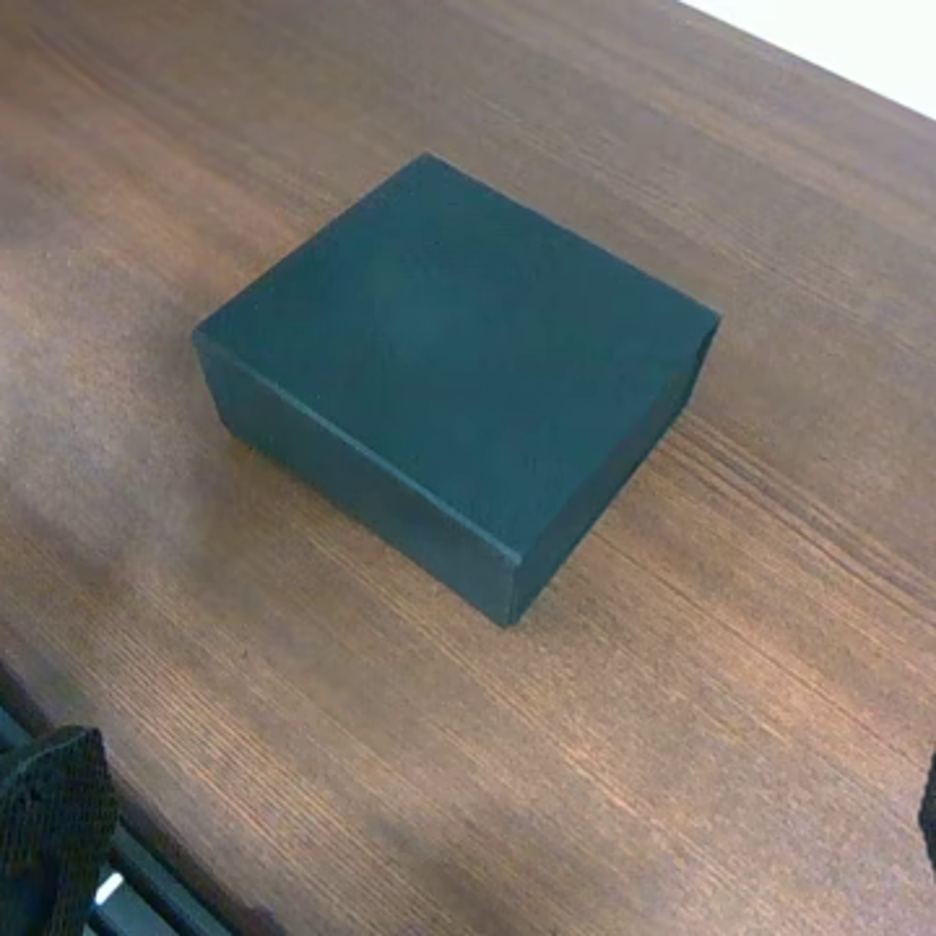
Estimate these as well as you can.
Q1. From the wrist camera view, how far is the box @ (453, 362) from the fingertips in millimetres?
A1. 333

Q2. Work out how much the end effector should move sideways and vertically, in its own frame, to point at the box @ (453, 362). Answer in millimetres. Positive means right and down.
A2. -34, 55

